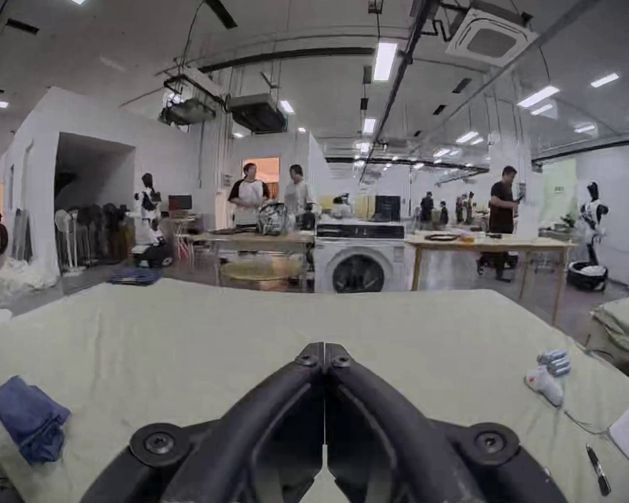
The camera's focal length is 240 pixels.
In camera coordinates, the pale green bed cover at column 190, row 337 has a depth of 0.6 m.
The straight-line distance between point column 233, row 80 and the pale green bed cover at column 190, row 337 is 7.2 m.
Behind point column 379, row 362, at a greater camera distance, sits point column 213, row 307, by 0.3 m.
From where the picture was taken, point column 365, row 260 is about 1.6 m away.
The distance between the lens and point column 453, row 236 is 1.6 m.
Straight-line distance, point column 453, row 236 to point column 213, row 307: 1.6 m.
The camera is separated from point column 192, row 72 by 3.0 m.
